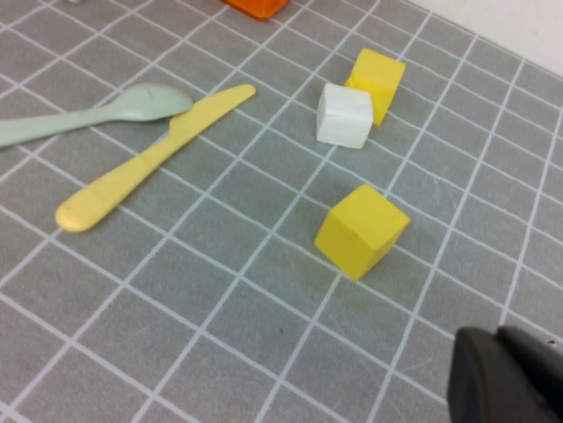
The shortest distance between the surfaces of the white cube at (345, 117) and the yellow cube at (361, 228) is 6.7 cm.
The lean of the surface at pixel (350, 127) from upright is 6°.
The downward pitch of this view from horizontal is 51°.
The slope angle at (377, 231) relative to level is 2°.
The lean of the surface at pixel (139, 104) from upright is 75°.
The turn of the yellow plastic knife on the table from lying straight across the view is 58°.
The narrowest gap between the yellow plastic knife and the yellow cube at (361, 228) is 10.4 cm.
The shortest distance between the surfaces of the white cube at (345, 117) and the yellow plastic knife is 4.9 cm.
